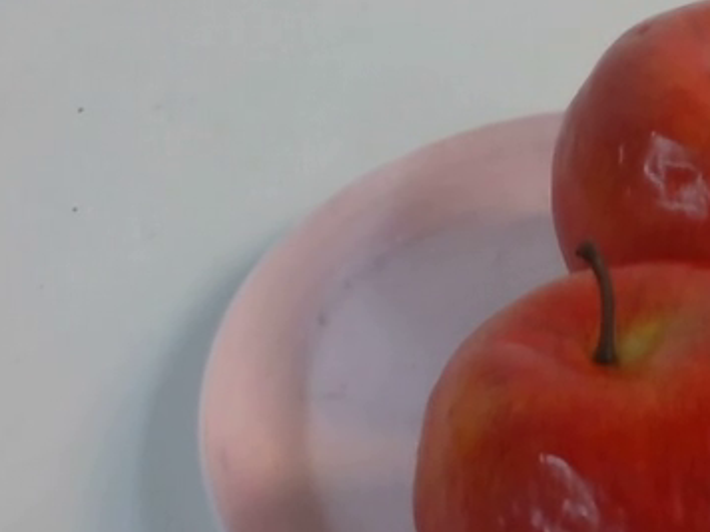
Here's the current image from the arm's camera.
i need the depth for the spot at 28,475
11.3 in
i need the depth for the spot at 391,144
14.1 in
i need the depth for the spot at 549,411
7.1 in
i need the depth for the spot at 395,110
14.5 in
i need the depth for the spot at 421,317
12.0 in
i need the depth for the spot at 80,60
15.9 in
